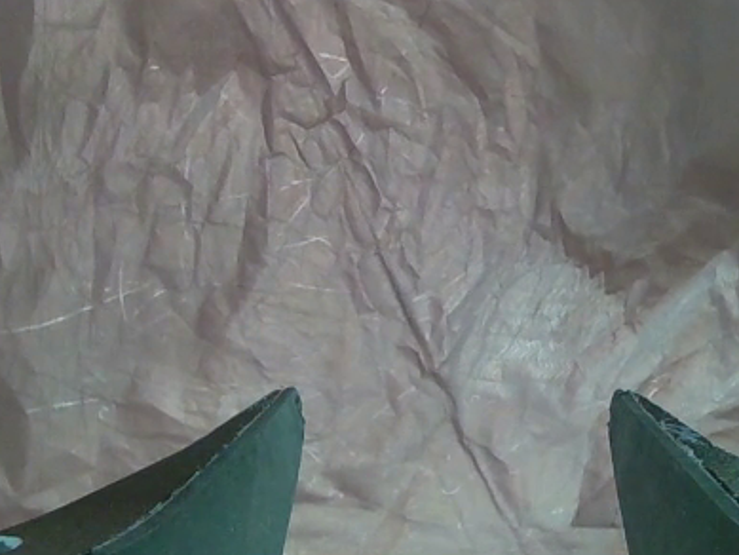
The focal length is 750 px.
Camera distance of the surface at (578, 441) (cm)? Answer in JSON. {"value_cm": 39.1}
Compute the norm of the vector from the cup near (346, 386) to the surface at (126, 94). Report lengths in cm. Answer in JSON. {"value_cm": null}
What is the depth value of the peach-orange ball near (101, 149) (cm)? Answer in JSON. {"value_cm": null}
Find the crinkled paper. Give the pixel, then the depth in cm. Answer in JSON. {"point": [384, 196], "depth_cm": 31.1}
